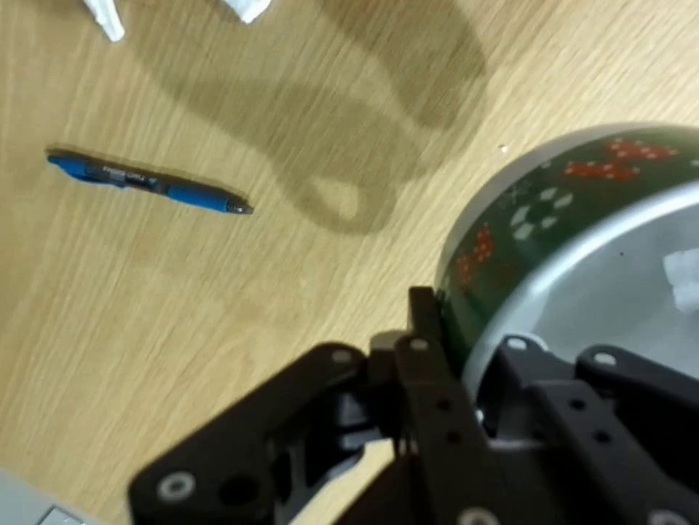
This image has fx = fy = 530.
1. From where the camera is, is the spot at pixel (323, 86) the more distant one compared to the spot at pixel (520, 173)?
yes
2. Work out how far the blue pen at (148, 182) is from the camera's viewpoint. Report lengths in millimetres. No need to be exact.
333 millimeters
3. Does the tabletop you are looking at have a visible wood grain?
Yes, the tabletop has a light wood grain.
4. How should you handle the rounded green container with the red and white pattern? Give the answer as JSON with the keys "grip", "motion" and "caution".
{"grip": "firm but gentle", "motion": "slow and level", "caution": "avoid squeezing hard or dropping it, as it may break"}
5. what depth is the spot at pixel (196, 261) at
Report lengths in millimetres. No need to be exact.
360 millimeters
6. How far away does the spot at pixel (359, 240) sit from the point where this was shot, in millimetres? No need to be exact.
324 millimeters
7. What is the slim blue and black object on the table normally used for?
It is a pen, which is normally used for writing.
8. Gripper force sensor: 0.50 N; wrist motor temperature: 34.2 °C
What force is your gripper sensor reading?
My gripper force sensor is reading 0.50 N.
